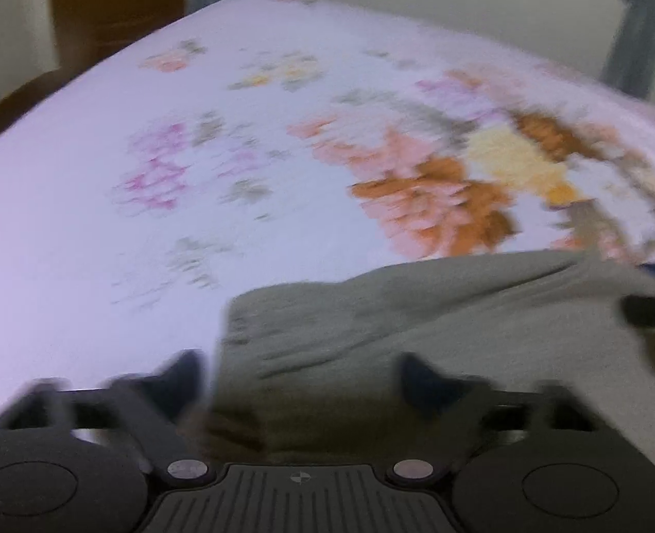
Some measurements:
Q1. Quick one: depth of pixel x=520, y=409?
A1. Approximately 81 millimetres.

Q2. Estimate the distance between the camera and pixel x=110, y=237.
A2. It's about 154 millimetres away.

Q3. Order pixel x=371, y=181 and the pale pink floral-print sheet near x=42, y=218 by distance to the camera: which is closest? Write "not visible" for anything that's not in the picture.
A3. The pale pink floral-print sheet near x=42, y=218 is nearer the lens.

Q4. If I'm looking through this camera, how far away is the grey soft-fabric pants near x=403, y=321? Write "not visible" for anything that's not in the picture.
A4. Close to 147 millimetres.

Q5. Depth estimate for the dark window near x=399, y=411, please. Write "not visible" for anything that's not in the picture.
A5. not visible

